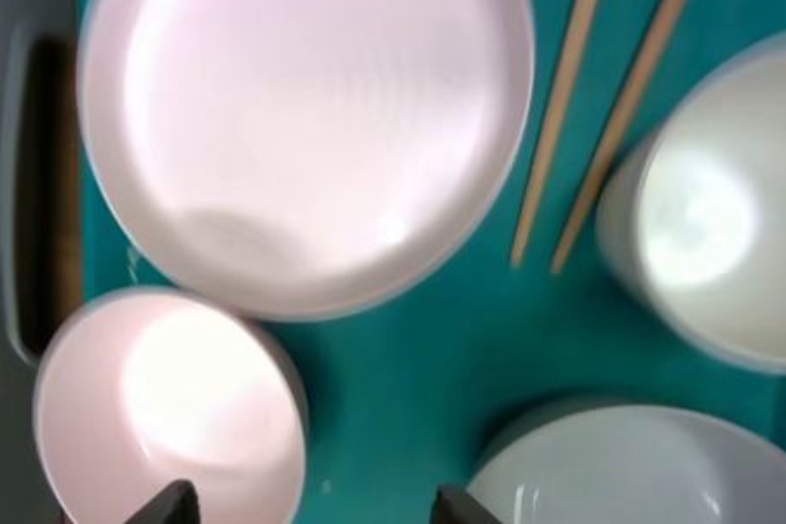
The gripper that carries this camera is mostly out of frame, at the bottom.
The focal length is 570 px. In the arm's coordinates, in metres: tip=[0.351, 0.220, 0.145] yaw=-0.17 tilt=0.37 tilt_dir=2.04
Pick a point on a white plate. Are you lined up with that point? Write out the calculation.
White plate: pixel (304, 119)
Spot straight below the gripper: (396, 341)
Gap right in the image ≈ -0.041 m
Gap up in the image ≈ 0.094 m
Image right, in the arm's axes = (cos(yaw), sin(yaw)) = (cos(-0.17), sin(-0.17)) = (0.986, -0.169)
Image up, in the arm's axes = (-sin(yaw), cos(yaw)) = (0.169, 0.986)
Move = gap right × image right + gap up × image up = -0.041 × (0.986, -0.169) + 0.094 × (0.169, 0.986) = (-0.025, 0.100) m
Target = tip + move = (0.351, 0.220) + (-0.025, 0.100) = (0.326, 0.320) m
Length of the move = √((-0.025)² + 0.100²) = 0.103 m
Lined up (within 0.02 m)? 0.103 ≥ 0.02, so no
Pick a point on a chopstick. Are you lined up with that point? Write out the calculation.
Chopstick: pixel (663, 23)
Spot straight below the gripper: (396, 341)
Gap right in the image ≈ 0.093 m
Gap up in the image ≈ 0.120 m
Image right, in the arm's axes = (cos(yaw), sin(yaw)) = (cos(-0.17), sin(-0.17)) = (0.986, -0.169)
Image up, in the arm's axes = (-sin(yaw), cos(yaw)) = (0.169, 0.986)
Move = gap right × image right + gap up × image up = 0.093 × (0.986, -0.169) + 0.120 × (0.169, 0.986) = (0.112, 0.103) m
Target = tip + move = (0.351, 0.220) + (0.112, 0.103) = (0.463, 0.323) m
Length of the move = √(0.112² + 0.103²) = 0.152 m
Lined up (within 0.02 m)? 0.152 ≥ 0.02, so no
